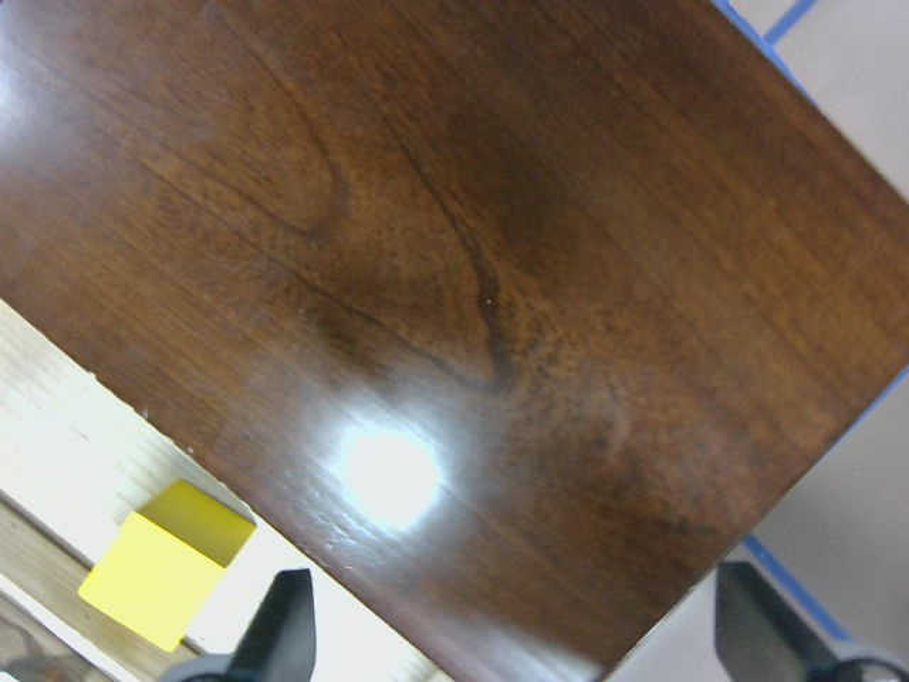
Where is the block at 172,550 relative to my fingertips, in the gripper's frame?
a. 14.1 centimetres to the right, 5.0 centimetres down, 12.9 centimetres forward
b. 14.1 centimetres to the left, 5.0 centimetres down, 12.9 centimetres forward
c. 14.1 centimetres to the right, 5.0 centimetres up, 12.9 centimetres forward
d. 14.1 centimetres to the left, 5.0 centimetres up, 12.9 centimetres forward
b
